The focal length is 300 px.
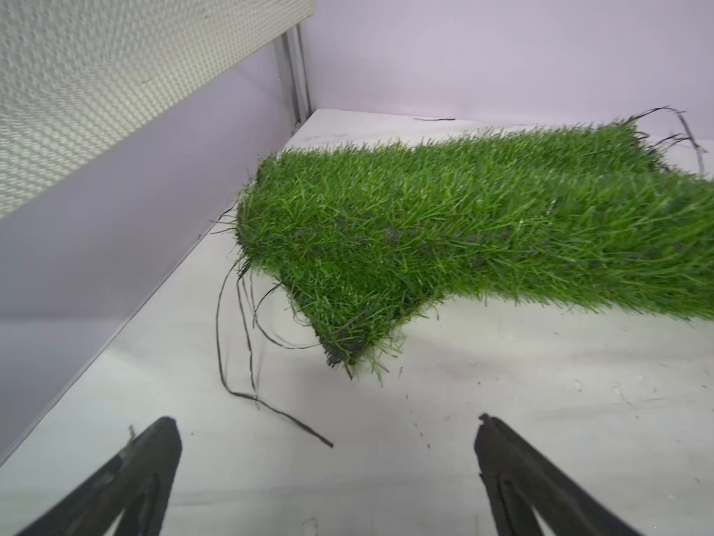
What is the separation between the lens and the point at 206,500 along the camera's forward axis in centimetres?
15.1

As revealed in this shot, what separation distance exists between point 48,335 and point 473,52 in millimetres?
482

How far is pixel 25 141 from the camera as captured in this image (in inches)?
3.22

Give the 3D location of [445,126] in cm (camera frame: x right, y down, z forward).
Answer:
(10.5, -16.1, 37.4)

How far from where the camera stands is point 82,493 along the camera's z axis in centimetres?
5.9

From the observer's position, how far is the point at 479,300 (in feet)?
0.696

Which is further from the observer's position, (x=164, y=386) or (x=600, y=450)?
(x=164, y=386)

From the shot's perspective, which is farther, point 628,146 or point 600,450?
point 628,146

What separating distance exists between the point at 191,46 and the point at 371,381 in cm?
18.4

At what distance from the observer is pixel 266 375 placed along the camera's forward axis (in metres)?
0.190

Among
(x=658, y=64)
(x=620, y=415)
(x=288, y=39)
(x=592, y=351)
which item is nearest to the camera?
(x=620, y=415)

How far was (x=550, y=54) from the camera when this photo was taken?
1.089ft

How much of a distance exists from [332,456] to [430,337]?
0.090 metres

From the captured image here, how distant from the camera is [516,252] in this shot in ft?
0.570

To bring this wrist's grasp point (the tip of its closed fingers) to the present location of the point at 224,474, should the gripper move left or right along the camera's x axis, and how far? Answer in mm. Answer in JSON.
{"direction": "left", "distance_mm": 64}

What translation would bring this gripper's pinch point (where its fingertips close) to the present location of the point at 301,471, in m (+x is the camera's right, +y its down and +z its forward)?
(-0.022, 0.051, 0.062)

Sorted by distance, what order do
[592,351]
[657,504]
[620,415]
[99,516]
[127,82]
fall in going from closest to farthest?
1. [99,516]
2. [127,82]
3. [657,504]
4. [620,415]
5. [592,351]

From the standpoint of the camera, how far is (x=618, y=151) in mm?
262

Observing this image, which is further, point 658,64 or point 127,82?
point 658,64

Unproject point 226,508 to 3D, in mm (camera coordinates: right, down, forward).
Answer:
(-66, 114, 148)

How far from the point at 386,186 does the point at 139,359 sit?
0.670ft

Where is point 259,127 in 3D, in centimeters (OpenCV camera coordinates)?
(-12.6, -16.8, 37.2)

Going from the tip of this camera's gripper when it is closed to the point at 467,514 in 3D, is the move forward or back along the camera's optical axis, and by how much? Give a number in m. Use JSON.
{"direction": "forward", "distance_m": 0.050}

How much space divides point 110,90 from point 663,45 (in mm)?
445

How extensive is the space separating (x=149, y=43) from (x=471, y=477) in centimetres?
22.7

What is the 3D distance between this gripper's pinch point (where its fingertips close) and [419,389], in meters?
0.098

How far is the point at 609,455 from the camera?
0.159 metres
